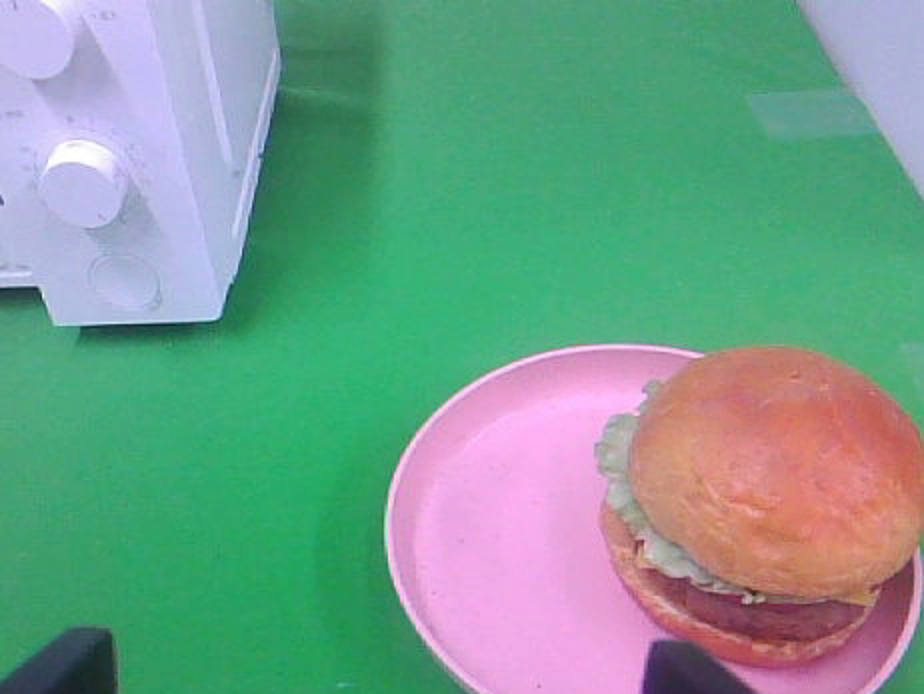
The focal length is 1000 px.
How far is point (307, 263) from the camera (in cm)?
58.4
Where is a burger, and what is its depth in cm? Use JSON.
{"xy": [765, 501], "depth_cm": 33.5}
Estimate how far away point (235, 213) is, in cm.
55.6
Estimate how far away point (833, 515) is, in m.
0.33
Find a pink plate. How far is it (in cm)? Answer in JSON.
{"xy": [515, 551], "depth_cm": 43.1}
